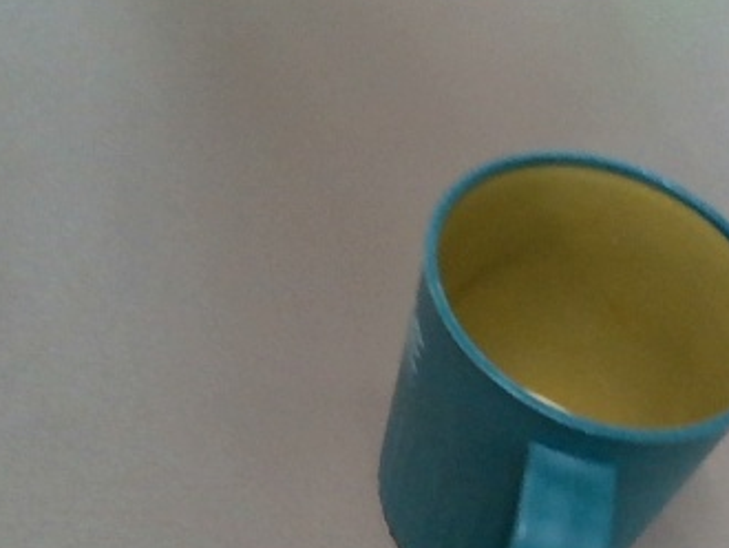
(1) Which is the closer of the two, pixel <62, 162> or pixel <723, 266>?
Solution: Pixel <723, 266>
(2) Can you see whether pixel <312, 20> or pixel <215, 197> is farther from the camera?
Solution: Pixel <312, 20>
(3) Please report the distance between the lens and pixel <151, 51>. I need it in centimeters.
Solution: 34.1 cm
